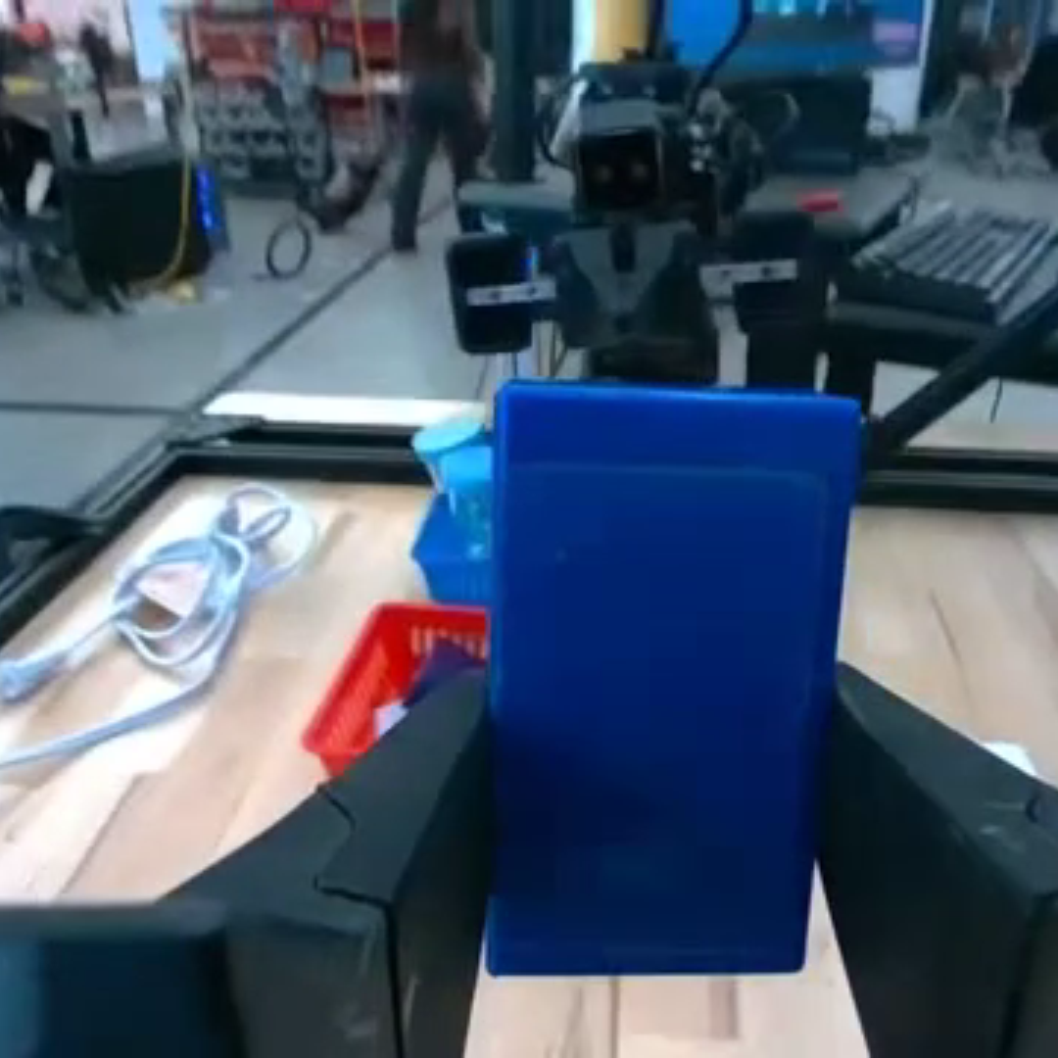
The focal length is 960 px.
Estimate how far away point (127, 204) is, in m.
3.88
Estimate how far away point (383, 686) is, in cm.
45.8
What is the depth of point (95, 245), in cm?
382.1
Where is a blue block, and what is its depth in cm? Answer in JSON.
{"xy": [671, 706], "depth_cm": 9.3}
